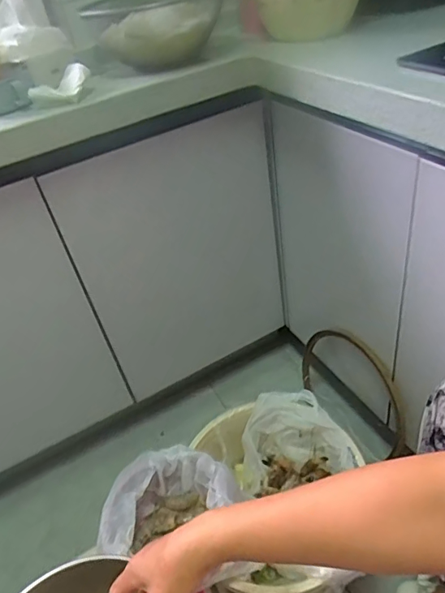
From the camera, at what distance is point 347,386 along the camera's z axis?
1.096 metres

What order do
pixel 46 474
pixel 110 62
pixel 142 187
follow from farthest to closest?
1. pixel 46 474
2. pixel 142 187
3. pixel 110 62

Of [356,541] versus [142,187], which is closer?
[356,541]

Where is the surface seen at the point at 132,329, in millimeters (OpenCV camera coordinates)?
(-224, 83, 1159)

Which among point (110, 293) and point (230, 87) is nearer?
point (230, 87)

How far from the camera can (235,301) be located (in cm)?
118.4

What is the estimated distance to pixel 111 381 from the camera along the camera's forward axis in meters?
1.095

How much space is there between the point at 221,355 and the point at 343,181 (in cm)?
62.9

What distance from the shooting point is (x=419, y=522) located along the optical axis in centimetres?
32.6

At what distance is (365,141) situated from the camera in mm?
653

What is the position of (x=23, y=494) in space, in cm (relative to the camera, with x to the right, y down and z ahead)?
(-47.9, 47.5, 112.9)

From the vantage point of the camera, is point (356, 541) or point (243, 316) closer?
point (356, 541)

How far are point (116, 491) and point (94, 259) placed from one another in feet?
1.750

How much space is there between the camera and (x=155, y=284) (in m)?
1.125

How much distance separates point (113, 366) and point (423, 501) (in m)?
0.853

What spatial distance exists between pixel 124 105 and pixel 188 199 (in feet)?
1.040

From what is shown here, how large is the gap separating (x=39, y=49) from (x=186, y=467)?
0.677 meters

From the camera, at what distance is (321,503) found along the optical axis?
1.187 feet

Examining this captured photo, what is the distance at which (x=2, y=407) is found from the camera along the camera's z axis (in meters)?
1.027

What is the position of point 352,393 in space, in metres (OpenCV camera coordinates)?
(0.306, 0.229, 1.098)

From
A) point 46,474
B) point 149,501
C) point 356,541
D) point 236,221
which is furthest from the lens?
point 46,474

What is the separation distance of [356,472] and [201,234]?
759mm

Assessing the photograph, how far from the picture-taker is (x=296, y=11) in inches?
28.20
